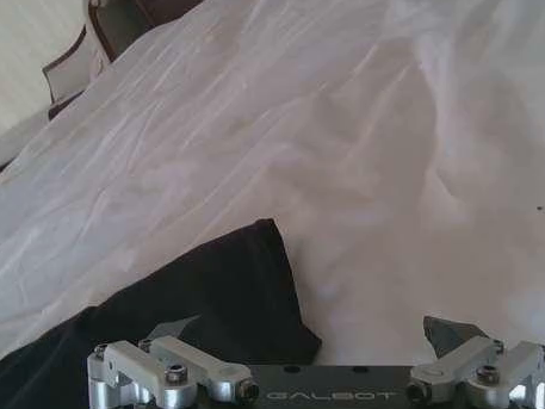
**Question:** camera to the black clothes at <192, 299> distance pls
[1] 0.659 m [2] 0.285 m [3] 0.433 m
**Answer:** 2

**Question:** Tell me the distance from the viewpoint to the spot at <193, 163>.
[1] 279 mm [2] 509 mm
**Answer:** 2

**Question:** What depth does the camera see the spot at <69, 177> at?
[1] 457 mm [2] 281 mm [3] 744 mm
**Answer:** 3

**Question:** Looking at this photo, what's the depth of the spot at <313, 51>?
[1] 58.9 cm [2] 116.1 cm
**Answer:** 1

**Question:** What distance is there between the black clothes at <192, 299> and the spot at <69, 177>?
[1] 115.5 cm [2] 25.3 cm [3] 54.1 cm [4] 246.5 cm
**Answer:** 3

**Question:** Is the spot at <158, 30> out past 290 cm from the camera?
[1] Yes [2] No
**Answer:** 2

